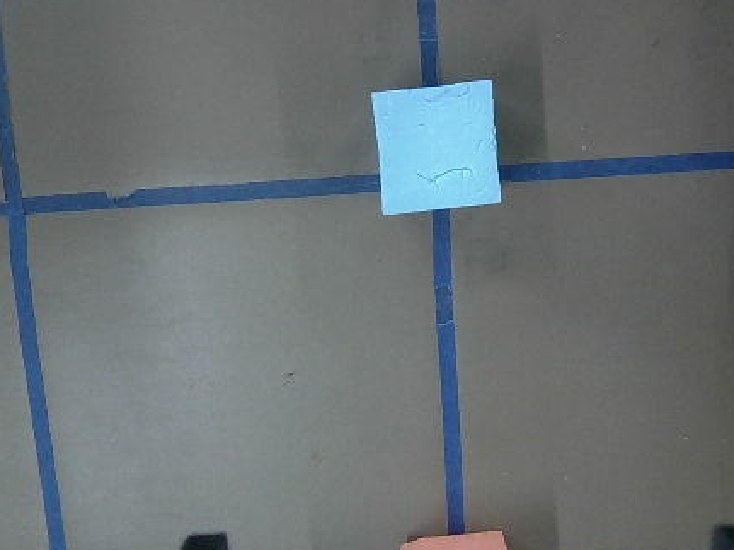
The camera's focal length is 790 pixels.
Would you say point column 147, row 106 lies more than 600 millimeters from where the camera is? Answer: No
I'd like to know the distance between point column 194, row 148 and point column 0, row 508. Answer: 252 millimeters
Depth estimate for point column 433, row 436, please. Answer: 468 millimeters
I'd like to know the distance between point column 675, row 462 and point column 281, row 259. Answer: 259 millimeters
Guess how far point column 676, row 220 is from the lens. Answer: 437 millimeters
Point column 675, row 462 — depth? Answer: 460 millimeters
